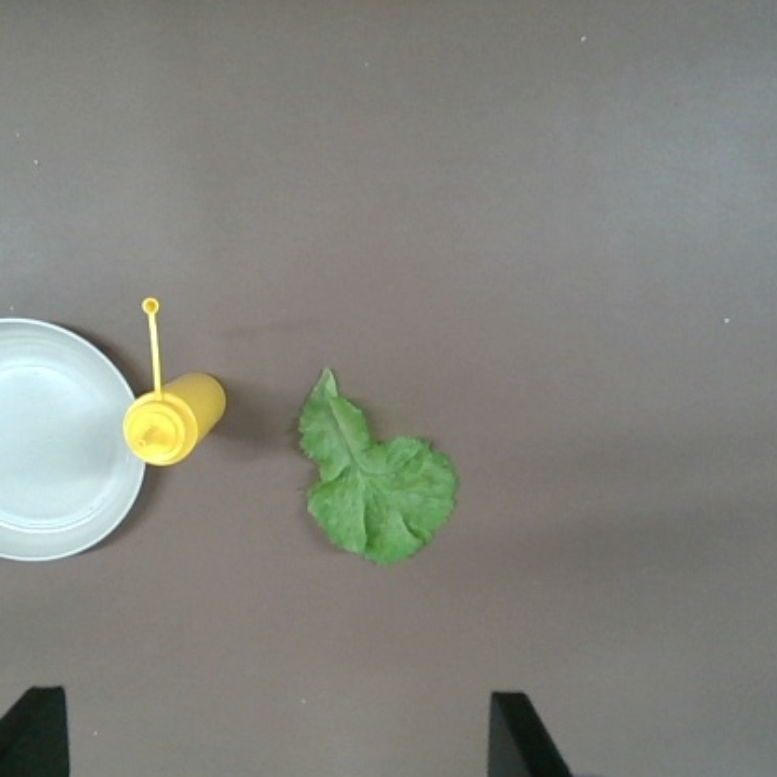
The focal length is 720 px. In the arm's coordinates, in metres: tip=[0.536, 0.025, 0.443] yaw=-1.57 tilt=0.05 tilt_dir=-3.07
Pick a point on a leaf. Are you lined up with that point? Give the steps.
Leaf: pixel (384, 498)
Where the gripper would land: (312, 434)
Gap right in the image ≈ 0.060 m
Gap up in the image ≈ -0.055 m
Image right, in the arm's axes = (cos(yaw), sin(yaw)) = (cos(-1.57), sin(-1.57)) = (0.001, -1.000)
Image up, in the arm's axes = (-sin(yaw), cos(yaw)) = (1.000, 0.001)
Move = gap right × image right + gap up × image up = 0.060 × (0.001, -1.000) + (-0.055) × (1.000, 0.001) = (-0.055, -0.060) m
Target = tip + move = (0.536, 0.025) + (-0.055, -0.060) = (0.481, -0.035) m
Length of the move = √((-0.055)² + (-0.060)²) = 0.081 m
Lined up (within 0.02 m)? 0.081 ≥ 0.02, so no
